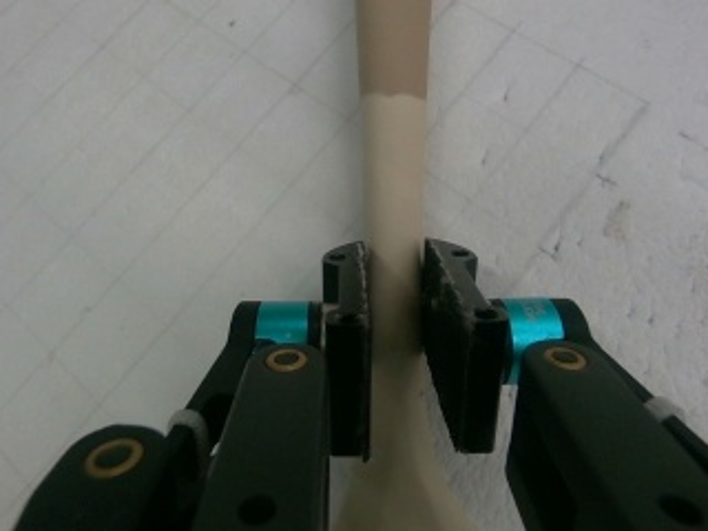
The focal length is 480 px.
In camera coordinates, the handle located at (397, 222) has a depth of 9.3 cm.
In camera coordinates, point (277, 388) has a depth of 6.1 cm.
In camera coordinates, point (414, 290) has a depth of 9.2 cm.
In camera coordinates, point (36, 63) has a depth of 14.6 cm.
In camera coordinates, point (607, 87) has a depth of 12.4 cm.
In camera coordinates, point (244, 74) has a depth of 13.7 cm.
